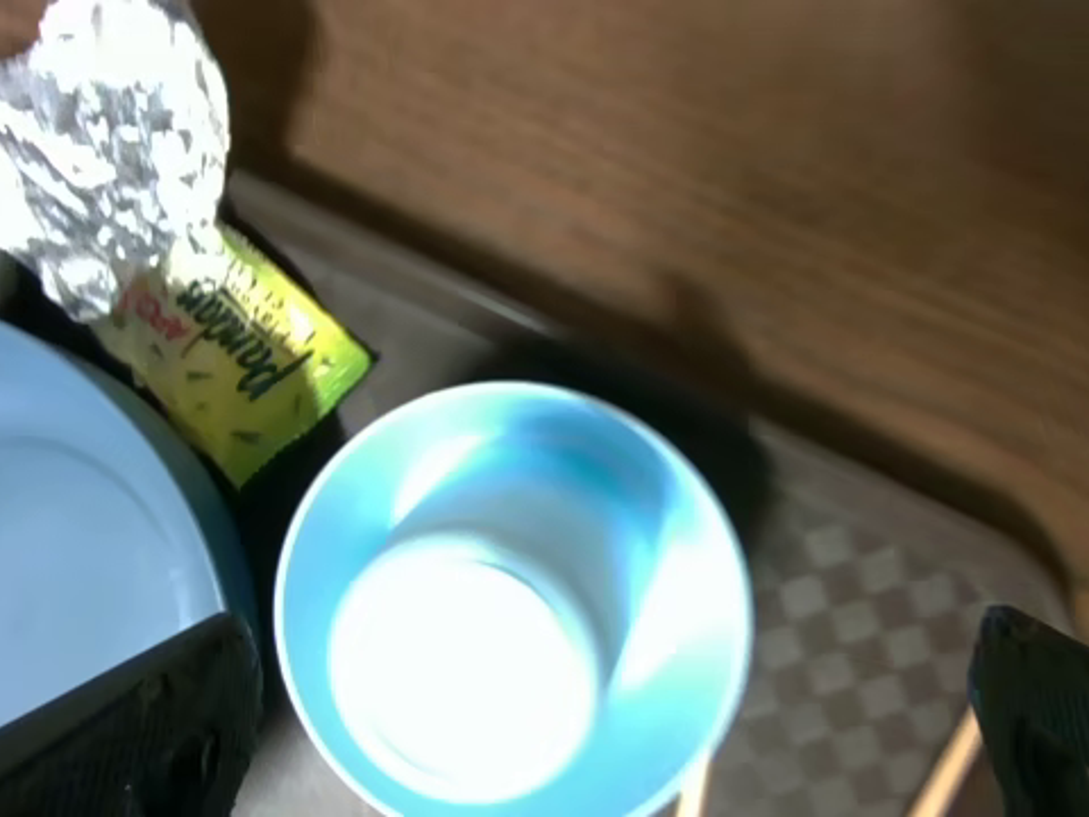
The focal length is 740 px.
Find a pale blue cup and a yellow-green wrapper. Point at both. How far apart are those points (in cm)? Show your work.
Pale blue cup: at (516, 588), depth ≈ 14.3 cm
Yellow-green wrapper: at (243, 355), depth ≈ 22.6 cm
Offset in the image plane ≈ 10.6 cm
Depth offset = 22.6 - 14.3 = 8.3 cm
Distance = sqrt(offset in the image plane^2 + depth offset^2) = sqrt(10.6^2 + 8.3^2) = 13.5 cm
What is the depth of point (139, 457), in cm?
19.0
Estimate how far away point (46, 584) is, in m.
0.239
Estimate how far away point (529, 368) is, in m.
0.230
